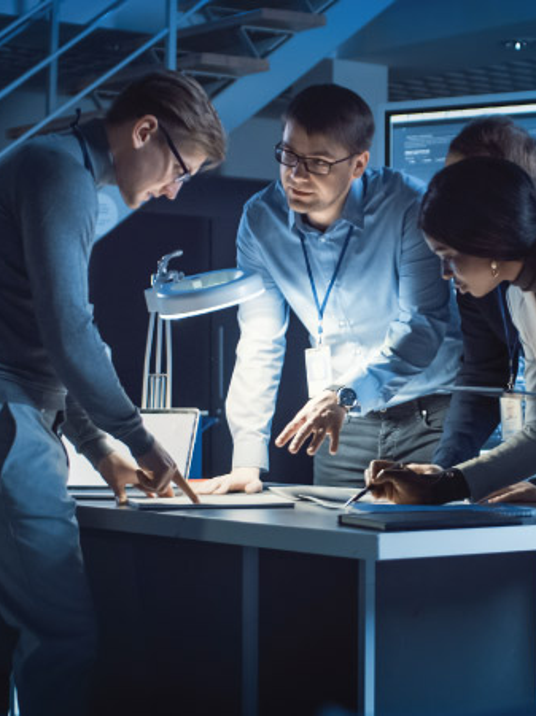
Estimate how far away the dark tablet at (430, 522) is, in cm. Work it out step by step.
Edges: (338, 523), (522, 518)
True size: about 24.3 cm
Size in pixels = sqrt((522 - 338)^2 + (523 - 518)^2) = 184 px
Focal length: about 1210 px
Depth = focal length * true size / size in pixels = 1210 * 24.3 / 184 = 159.8 cm
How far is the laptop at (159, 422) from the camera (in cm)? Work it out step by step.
Edges: (67, 456), (198, 438)
True size: about 26.2 cm
Size in pixels = sqrt((198 - 67)^2 + (456 - 438)^2) = 132 px
Depth = focal length * true size / size in pixels = 1210 * 26.2 / 132 = 240.2 cm
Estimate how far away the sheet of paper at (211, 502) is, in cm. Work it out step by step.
Edges: (128, 504), (294, 500)
True size: about 27.9 cm
Size in pixels = sqrt((294 - 128)^2 + (504 - 500)^2) = 166 px
Depth = focal length * true size / size in pixels = 1210 * 27.9 / 166 = 203.4 cm
